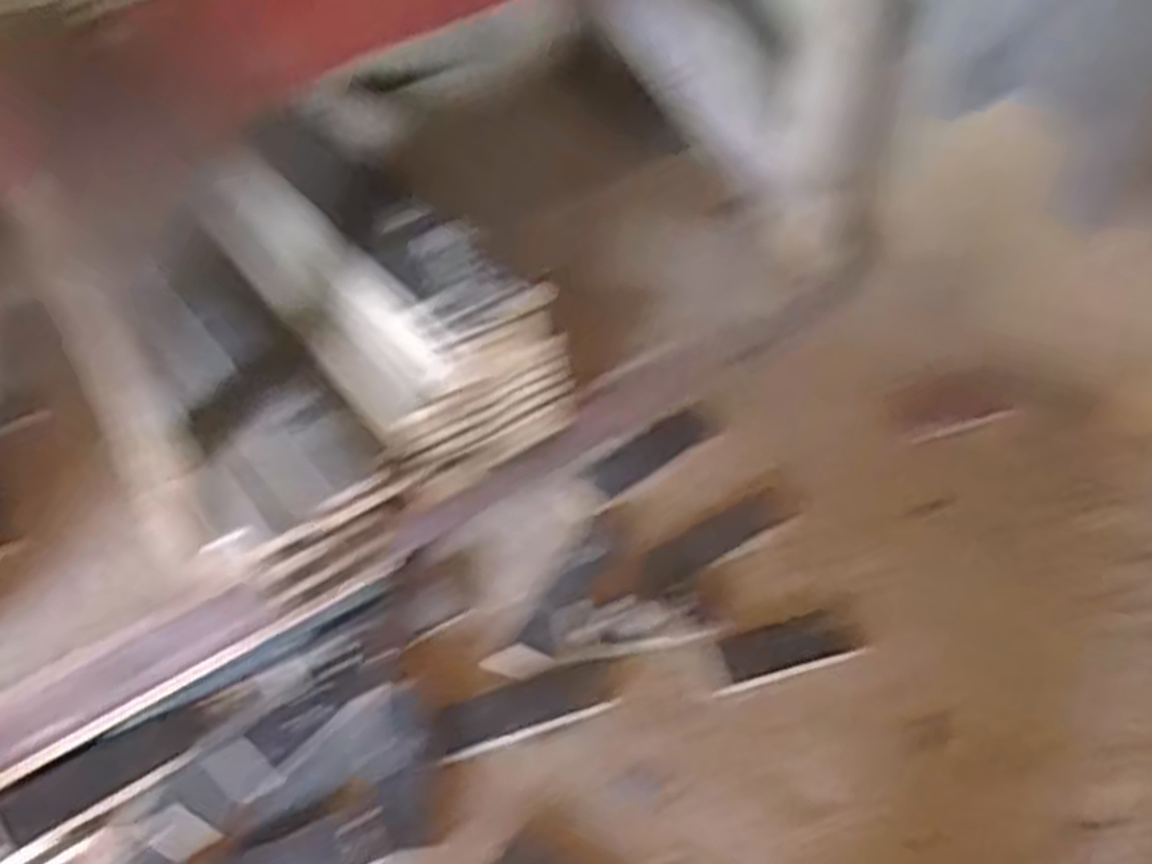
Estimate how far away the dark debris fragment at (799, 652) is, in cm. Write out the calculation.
Edge pixels: (723, 667), (852, 631)
Actual span ≈ 12.3 cm
Span in pixels = √((852 - 723)² + (667 - 631)²) = 134 px
Focal length ≈ 1030 px
Distance from the camera = focal length × actual span / span in pixels = 1030 × 12.3 / 134 = 94.5 cm
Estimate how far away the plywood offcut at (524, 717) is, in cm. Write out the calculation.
Edge pixels: (437, 739), (610, 679)
Actual span ≈ 16.2 cm
Span in pixels = √((610 - 437)² + (739 - 679)²) = 183 px
Distance from the camera = focal length × actual span / span in pixels = 1030 × 16.2 / 183 = 91.2 cm
